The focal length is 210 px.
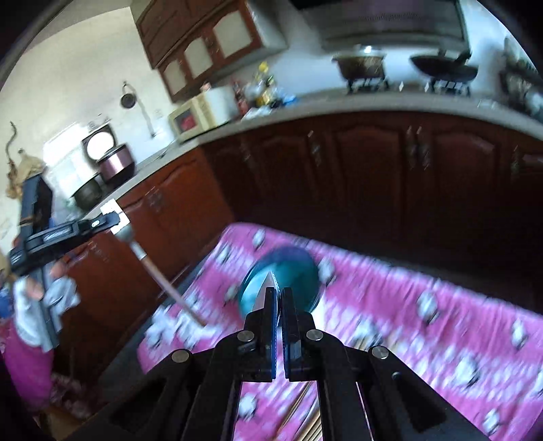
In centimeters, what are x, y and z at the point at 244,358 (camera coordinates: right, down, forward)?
(-1.1, 4.5, 7.2)

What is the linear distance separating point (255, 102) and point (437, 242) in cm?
126.5

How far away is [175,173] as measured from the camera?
1.111 m

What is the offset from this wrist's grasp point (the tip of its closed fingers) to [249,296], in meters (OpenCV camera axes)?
(-0.036, 0.045, 0.169)

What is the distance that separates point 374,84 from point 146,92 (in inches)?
66.46

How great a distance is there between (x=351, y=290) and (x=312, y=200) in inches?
29.52

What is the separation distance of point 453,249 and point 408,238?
0.242m

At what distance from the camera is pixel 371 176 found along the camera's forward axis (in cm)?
75.6

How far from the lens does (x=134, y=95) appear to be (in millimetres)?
1103

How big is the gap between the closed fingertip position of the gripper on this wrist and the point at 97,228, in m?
0.238

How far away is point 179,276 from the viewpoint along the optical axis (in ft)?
4.128

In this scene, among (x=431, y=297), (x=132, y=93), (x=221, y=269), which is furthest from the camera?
(x=132, y=93)

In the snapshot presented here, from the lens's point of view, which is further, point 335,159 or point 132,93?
point 132,93

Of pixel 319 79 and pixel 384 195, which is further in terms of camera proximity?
pixel 319 79

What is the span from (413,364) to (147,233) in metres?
1.257

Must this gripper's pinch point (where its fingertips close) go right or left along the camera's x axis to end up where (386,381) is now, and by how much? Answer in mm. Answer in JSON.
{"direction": "right", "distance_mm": 36}

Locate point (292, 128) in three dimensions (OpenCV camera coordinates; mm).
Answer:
(82, -479, 799)

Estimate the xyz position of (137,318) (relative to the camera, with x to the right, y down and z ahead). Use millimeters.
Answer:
(-856, 488, 1055)

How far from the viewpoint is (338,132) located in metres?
0.702

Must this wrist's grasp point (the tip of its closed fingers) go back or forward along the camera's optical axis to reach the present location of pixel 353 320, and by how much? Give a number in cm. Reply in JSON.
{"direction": "forward", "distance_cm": 18.2}

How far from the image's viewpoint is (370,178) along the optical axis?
29.84 inches

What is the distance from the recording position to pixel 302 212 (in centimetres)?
111.2

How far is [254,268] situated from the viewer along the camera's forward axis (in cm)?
31.0

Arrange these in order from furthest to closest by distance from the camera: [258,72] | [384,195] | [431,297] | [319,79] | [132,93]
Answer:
[132,93]
[319,79]
[258,72]
[384,195]
[431,297]

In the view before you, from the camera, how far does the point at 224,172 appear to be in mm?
1239

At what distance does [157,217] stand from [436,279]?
1520 millimetres
